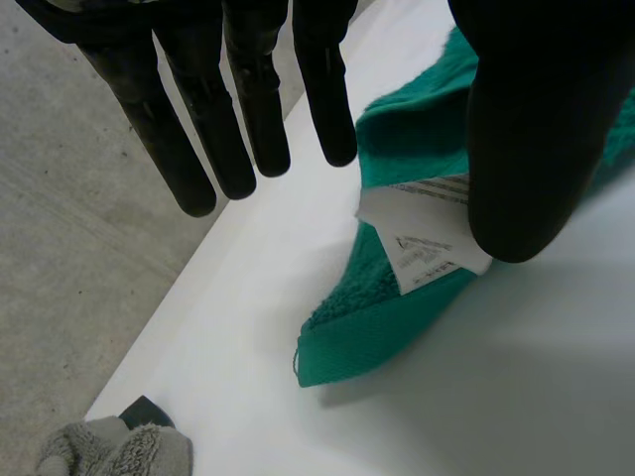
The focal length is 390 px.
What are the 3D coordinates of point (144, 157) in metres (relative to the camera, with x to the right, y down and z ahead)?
(-0.242, -0.117, 0.538)

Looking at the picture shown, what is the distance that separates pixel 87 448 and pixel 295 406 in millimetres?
154

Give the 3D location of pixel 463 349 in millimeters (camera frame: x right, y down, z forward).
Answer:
(45, 34, 121)

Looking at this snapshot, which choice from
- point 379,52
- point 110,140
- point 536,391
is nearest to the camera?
point 536,391

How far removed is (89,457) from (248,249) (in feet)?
0.609

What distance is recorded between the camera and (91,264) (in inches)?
18.96

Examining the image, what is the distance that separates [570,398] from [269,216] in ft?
0.978

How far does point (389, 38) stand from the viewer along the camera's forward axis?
0.451 metres

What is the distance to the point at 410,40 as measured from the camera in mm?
377

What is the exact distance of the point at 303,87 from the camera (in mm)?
716

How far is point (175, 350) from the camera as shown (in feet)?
1.087

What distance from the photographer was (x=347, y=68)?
0.532 metres

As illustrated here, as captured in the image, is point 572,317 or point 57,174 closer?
point 572,317

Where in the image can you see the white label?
[423, 247]

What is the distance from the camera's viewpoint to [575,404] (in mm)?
90

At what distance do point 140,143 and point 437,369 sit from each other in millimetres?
532

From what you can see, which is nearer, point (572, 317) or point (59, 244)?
point (572, 317)

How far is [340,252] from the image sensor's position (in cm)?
21.6
